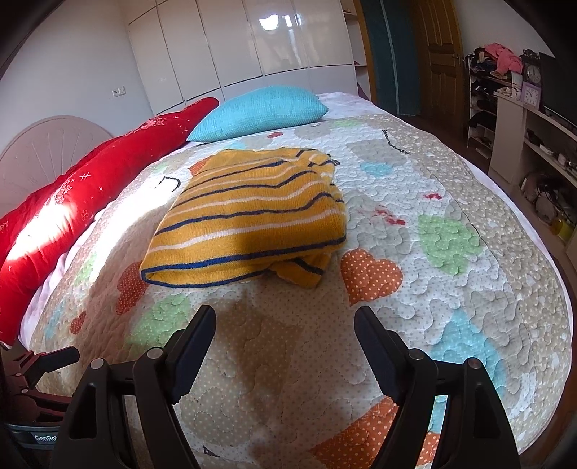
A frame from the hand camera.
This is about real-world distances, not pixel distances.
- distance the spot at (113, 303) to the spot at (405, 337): 0.33 meters
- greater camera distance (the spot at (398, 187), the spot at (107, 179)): the spot at (107, 179)
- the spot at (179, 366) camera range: 0.07 meters
